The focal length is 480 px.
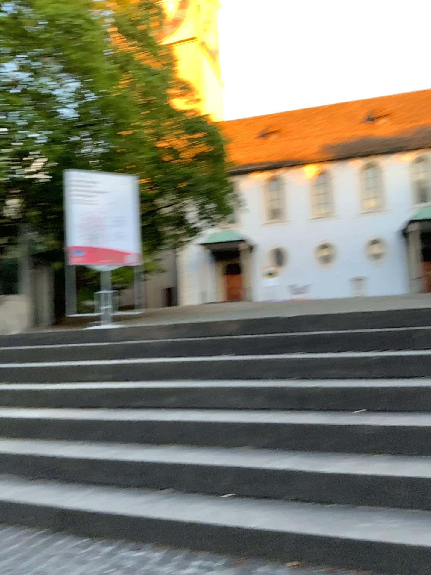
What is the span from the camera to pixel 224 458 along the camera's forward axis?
258 centimetres

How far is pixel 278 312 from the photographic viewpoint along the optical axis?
4.27 meters

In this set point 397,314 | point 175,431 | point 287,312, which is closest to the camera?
point 175,431

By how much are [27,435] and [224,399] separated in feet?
4.42

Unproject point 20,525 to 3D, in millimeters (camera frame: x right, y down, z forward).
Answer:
(-998, 1254, 2471)

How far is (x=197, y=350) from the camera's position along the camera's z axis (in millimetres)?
3836

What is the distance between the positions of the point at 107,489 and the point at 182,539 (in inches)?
22.8

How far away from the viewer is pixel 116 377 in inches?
152

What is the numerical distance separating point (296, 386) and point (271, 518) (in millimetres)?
1082

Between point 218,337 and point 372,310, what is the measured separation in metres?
1.29

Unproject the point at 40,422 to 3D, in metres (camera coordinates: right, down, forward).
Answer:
(-1.22, 0.98, 3.36)

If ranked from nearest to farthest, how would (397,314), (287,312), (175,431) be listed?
(175,431) → (397,314) → (287,312)

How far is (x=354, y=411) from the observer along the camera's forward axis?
276cm

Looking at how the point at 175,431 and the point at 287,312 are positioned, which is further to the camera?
the point at 287,312

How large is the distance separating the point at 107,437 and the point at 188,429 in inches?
20.9

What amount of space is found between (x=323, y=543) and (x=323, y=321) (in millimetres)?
2091

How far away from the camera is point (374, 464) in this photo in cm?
227

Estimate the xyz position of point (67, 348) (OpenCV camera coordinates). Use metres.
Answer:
(-1.40, 0.63, 4.57)

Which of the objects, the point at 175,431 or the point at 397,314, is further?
the point at 397,314

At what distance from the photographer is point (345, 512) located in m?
2.08

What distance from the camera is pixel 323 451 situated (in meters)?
2.49

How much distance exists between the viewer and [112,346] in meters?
4.43
